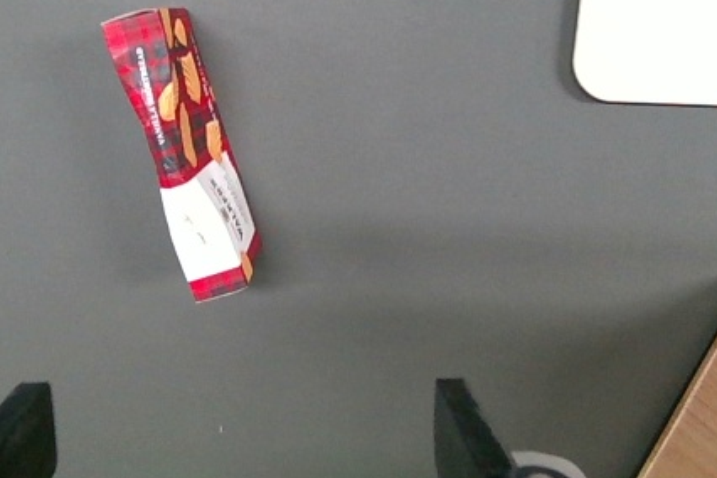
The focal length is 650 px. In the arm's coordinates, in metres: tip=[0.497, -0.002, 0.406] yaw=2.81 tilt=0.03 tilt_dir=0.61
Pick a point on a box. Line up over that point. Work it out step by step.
Box: at (182, 152)
Going straight down, the gripper lands at: (279, 146)
Gap right in the image ≈ -0.069 m
Gap up in the image ≈ 0.009 m
Image right, in the arm's axes = (cos(yaw), sin(yaw)) = (cos(2.81), sin(2.81)) = (-0.946, 0.326)
Image up, in the arm's axes = (-sin(yaw), cos(yaw)) = (-0.326, -0.946)
Move = gap right · image right + gap up · image up = -0.069 · (-0.946, 0.326) + 0.009 · (-0.326, -0.946) = (0.062, -0.031) m
Goal = tip + move = (0.497, -0.002) + (0.062, -0.031) = (0.559, -0.033) m
Distance to move = √(0.062² + (-0.031)²) = 0.069 m
Lined up already (within 0.02 m)? 0.069 ≥ 0.02, so no
